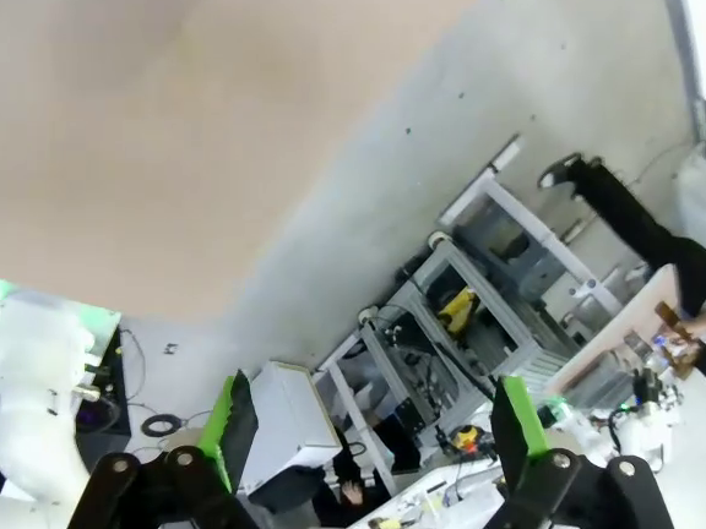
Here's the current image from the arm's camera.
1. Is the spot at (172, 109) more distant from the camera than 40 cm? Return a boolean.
false
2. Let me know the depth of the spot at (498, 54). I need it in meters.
I'd say 1.423 m.
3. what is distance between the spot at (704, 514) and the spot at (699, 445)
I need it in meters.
About 0.711 m, straight-line.
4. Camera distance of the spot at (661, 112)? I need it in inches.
Looks like 80.4 in.
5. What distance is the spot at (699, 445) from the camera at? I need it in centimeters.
Maybe 301.2 cm.
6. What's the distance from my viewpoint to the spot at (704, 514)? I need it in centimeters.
The camera is 267.8 cm from the spot at (704, 514).
